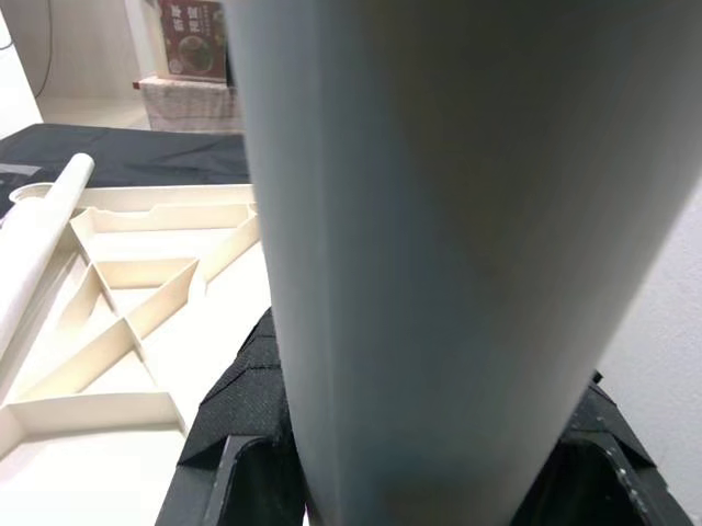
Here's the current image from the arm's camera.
I wonder if point [80, 320] is further away from the camera than the leg at [439, 252].
=> Yes.
depth of point [327, 87]
=> Point [327, 87] sits about 3.7 cm away.
What's the straight distance from the leg at [439, 252] over to point [192, 117]?
=> My estimate is 114.6 cm.
From the camera's point of view, which is nearer: point [545, 308] or point [192, 117]?
=> I'd say point [545, 308].
What distance is point [636, 354] from the camera at?
=> Looks like 33.7 cm.
What's the camera depth reading for point [99, 450]?
=> Point [99, 450] sits about 29.1 cm away.
how far between point [636, 354] and point [545, 308]
=> Straight line: 35.7 cm.
